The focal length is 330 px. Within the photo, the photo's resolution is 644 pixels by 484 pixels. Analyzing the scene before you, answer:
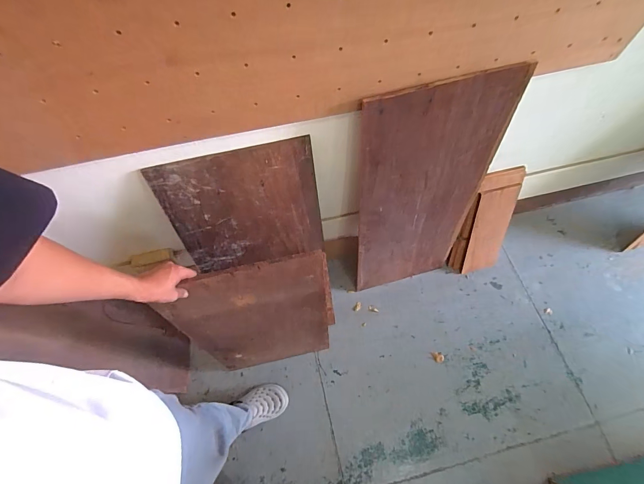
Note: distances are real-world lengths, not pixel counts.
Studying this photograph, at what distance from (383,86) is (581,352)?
1.291m

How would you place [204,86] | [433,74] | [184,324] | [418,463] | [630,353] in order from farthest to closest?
[630,353] → [418,463] → [184,324] → [433,74] → [204,86]

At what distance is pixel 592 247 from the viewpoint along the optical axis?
1.451 metres

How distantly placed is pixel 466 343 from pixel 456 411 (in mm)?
247

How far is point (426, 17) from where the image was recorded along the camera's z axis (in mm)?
564

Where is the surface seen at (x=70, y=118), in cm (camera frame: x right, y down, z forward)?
(-44.0, -21.5, 57.6)

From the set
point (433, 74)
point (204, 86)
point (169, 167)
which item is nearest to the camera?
point (204, 86)

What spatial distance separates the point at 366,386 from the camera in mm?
1244

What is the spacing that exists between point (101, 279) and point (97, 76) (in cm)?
32.2

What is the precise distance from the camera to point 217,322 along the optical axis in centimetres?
88.8

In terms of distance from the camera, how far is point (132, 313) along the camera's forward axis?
1113 millimetres

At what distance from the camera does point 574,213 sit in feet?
4.938

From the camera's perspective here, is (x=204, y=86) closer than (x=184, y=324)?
Yes

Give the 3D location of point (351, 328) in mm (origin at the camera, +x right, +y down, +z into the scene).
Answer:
(120, 347, 1328)

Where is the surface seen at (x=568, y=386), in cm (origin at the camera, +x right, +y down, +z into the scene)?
(90.9, 53.3, 121.6)

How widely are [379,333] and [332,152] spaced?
801mm

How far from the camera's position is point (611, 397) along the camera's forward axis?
1.200 m

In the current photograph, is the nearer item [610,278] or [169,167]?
[169,167]

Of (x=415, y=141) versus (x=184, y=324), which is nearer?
(x=415, y=141)

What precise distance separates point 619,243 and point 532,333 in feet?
1.980

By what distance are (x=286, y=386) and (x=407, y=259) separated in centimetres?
66.0

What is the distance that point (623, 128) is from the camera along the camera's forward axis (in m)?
1.089

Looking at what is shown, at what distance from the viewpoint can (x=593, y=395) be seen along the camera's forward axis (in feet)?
3.946
